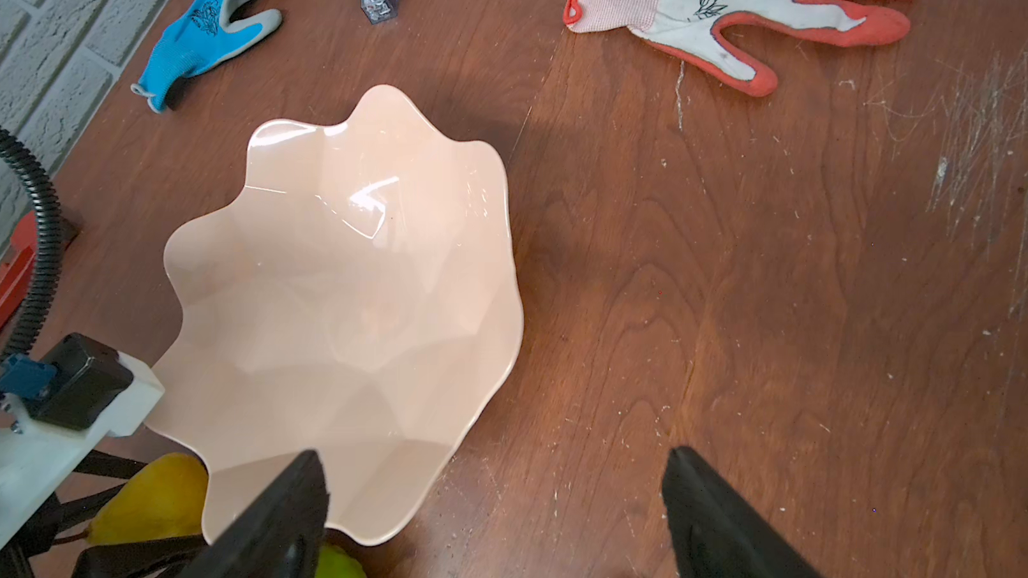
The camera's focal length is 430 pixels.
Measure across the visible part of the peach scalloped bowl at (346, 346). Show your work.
Real span ≈ 23.3 cm
Edges: (331, 526), (340, 124)
Span in pixels = √((340 − 331)² + (526 − 124)²) = 402 px
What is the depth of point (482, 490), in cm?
25.3
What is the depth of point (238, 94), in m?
0.443
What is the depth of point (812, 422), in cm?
21.8
